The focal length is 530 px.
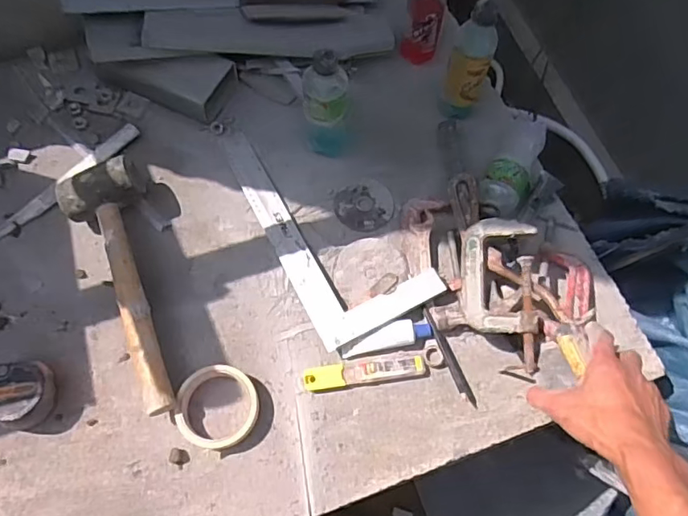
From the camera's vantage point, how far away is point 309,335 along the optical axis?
679mm

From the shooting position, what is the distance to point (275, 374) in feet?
2.168

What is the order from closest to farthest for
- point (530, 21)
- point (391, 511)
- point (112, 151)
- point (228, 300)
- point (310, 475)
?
1. point (310, 475)
2. point (228, 300)
3. point (112, 151)
4. point (391, 511)
5. point (530, 21)

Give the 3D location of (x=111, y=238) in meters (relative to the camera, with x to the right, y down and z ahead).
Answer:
(-0.297, -0.025, 0.684)

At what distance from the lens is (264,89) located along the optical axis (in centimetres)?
80.5

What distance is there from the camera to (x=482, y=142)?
784 millimetres

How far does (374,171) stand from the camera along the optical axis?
0.777m

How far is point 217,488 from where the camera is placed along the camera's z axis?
0.608 metres

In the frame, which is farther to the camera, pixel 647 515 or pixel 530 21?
pixel 530 21

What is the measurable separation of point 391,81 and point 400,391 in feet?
1.570

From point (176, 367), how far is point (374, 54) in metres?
0.556

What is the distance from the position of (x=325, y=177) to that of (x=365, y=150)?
0.075 metres

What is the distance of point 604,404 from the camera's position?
497 millimetres

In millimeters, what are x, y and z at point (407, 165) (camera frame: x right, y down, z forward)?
(94, -136, 784)

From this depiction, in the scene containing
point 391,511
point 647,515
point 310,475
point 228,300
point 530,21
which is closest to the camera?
point 647,515

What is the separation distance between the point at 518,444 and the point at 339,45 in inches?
33.60

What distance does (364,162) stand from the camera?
0.781 m

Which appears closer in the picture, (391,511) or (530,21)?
(391,511)

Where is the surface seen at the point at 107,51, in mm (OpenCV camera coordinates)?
(-325, -283, 735)

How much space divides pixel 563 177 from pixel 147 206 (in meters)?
1.166

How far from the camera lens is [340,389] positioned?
653 millimetres

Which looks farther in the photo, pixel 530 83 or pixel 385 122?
pixel 530 83

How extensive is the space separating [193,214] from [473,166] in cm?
40.8
